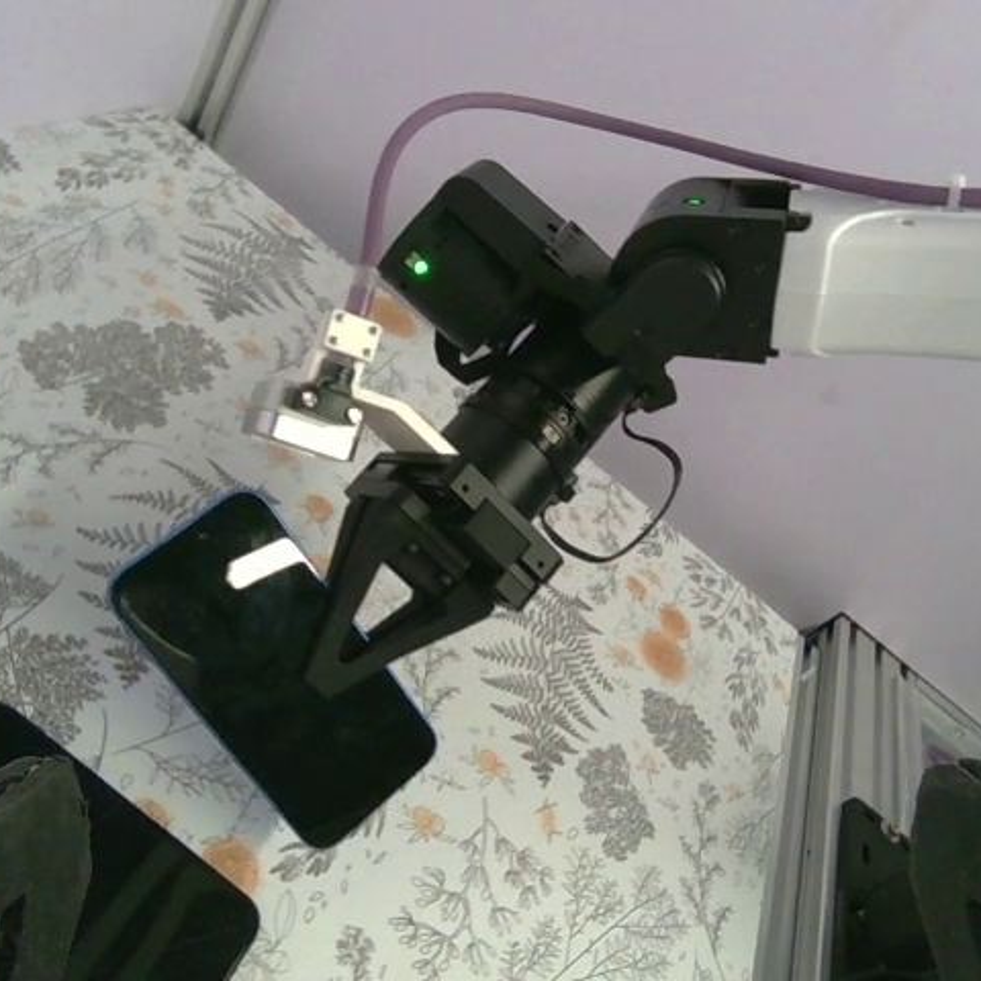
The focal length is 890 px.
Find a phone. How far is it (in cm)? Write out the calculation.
Pixel: (217, 597)
Edge pixels: (175, 534), (376, 810)
Size in pixels = √((376 - 175)² + (810 - 534)²) = 341 px
Physical size ≈ 14.4 cm
Depth = focal length · physical size / size in pixels = 890 · 14.4 / 341 = 37.6 cm
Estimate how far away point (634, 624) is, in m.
0.635
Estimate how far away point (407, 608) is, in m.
0.378
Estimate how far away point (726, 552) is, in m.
0.805
